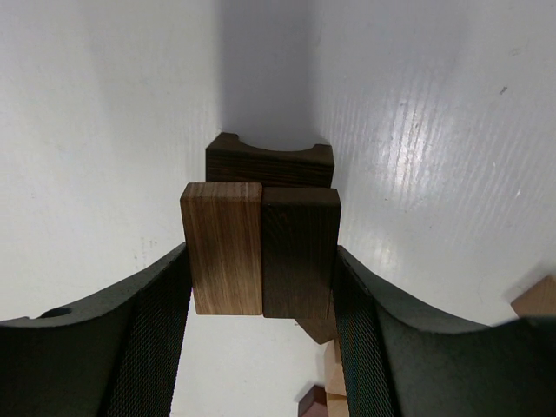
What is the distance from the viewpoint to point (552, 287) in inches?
7.64

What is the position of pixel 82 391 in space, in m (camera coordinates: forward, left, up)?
(0.066, 0.038, -0.036)

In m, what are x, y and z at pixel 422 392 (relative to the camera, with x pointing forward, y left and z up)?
(0.061, -0.026, -0.033)

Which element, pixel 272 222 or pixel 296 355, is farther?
pixel 296 355

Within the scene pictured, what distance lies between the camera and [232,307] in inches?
5.90

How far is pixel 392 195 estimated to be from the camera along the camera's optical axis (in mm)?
186

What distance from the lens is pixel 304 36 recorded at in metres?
0.153

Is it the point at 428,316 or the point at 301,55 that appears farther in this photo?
the point at 301,55

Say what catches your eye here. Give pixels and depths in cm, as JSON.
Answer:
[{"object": "wood blocks", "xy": [223, 248], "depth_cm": 13.5}, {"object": "dark notched block", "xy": [269, 161], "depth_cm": 15.3}, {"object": "table", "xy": [443, 130], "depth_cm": 16.7}, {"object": "darker block", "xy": [300, 252], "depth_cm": 13.5}]

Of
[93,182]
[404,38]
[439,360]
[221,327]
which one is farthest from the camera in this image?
[221,327]

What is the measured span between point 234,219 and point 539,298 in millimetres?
190

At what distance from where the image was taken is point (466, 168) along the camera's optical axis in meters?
0.175

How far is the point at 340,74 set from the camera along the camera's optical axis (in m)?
0.160

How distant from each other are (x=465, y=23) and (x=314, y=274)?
0.126 meters

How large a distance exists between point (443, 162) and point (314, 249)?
9.1cm

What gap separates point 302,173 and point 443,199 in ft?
0.280

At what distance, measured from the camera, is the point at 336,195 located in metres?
0.131

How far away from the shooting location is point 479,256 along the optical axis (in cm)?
19.9
